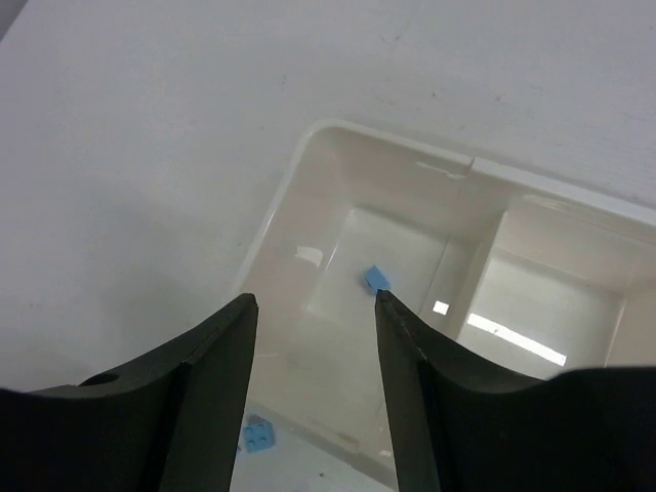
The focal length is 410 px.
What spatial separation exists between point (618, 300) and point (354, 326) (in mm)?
155

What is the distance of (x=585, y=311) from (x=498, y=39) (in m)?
0.201

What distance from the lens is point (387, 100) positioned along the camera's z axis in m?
0.299

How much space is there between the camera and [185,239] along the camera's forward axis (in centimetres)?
30.3

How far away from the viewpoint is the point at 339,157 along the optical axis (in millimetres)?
222

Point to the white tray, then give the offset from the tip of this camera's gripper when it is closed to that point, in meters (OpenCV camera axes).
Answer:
(338,138), offset (0.010, -0.075, 0.056)

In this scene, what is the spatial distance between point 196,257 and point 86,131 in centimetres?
16.2

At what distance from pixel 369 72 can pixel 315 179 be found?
0.450 feet

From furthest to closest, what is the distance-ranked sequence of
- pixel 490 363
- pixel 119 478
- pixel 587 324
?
pixel 587 324 > pixel 490 363 > pixel 119 478

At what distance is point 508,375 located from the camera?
2.89 inches

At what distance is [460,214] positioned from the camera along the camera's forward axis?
0.226m

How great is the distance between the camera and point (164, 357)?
8.9cm

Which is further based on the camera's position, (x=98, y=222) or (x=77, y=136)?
(x=77, y=136)

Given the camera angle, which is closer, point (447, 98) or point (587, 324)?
point (587, 324)

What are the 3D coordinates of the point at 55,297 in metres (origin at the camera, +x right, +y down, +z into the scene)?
(-0.213, 0.038, 0.312)

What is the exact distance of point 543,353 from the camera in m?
0.237

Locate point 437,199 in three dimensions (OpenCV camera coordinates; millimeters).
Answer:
(58, -27, 220)

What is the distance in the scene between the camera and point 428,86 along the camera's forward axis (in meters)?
0.295
